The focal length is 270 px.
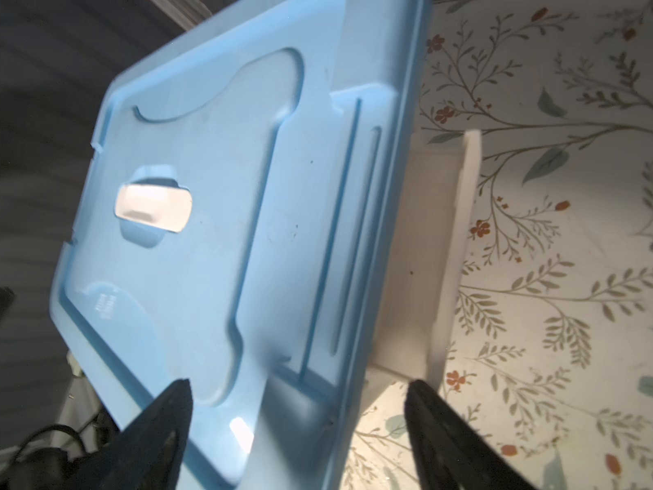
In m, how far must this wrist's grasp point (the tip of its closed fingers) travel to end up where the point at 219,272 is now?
0.062

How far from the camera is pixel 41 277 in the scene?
1.669ft

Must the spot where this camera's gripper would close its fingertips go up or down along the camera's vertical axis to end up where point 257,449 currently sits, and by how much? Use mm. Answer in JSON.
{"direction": "down", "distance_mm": 20}

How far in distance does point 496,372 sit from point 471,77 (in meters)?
0.232

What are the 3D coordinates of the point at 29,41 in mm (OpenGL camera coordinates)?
(-484, 311, -393)

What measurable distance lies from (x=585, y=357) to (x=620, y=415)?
1.18 inches

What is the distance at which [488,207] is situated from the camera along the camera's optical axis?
9.29 inches

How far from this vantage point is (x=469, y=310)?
23.0 centimetres

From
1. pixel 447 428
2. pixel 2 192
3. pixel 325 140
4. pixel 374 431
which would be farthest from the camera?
pixel 2 192

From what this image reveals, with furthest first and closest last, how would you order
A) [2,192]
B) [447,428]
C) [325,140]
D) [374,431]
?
[2,192], [374,431], [325,140], [447,428]

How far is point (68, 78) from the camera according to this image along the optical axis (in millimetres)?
444

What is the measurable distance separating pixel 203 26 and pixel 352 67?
13.6 centimetres

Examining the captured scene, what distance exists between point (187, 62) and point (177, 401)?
202 millimetres

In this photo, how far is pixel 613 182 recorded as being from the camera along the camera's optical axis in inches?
7.84

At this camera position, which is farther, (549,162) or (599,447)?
(549,162)

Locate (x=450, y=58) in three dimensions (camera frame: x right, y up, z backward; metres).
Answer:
(0.117, 0.167, -0.271)

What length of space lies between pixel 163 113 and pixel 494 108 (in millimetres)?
267

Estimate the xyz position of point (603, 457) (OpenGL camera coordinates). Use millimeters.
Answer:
(162, -117, -182)

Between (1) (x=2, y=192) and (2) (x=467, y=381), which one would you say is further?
(1) (x=2, y=192)

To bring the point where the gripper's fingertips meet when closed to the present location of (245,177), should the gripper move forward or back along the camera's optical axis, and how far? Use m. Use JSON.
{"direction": "forward", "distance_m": 0.032}

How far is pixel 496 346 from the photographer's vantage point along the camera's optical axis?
21.6 centimetres

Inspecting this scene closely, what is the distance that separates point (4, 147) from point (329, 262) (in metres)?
0.651

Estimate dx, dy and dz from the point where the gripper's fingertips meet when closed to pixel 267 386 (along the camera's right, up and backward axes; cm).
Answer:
(-1.1, 0.1, -0.3)

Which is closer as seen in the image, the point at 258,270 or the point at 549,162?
the point at 258,270

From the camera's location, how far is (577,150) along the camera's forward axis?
214mm

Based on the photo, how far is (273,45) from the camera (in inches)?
5.23

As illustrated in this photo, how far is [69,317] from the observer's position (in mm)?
218
